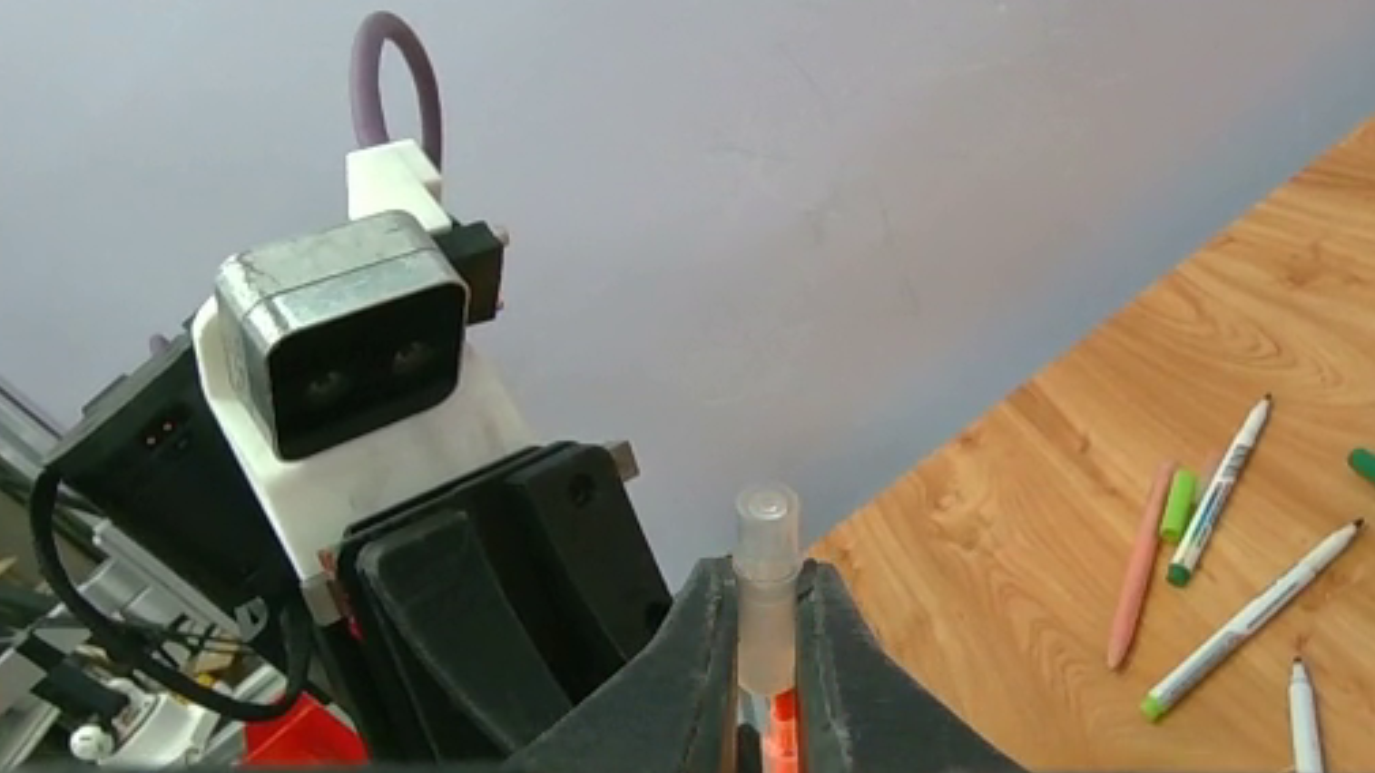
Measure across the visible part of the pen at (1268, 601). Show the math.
Physical size ≈ 13.4 cm
Opposite edges: (1144, 713), (1361, 519)
Size in pixels = √((1361 − 1144)² + (713 − 519)²) = 291 px
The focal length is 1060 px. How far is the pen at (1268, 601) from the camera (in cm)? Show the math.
Depth = focal length × physical size ÷ size in pixels = 1060 × 13.4 ÷ 291 = 48.8 cm
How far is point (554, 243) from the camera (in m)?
0.735
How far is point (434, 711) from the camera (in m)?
0.213
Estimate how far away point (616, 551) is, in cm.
22.8
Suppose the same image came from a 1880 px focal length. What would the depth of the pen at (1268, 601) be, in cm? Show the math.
Depth = focal length × physical size ÷ size in pixels = 1880 × 13.4 ÷ 291 = 86.6 cm
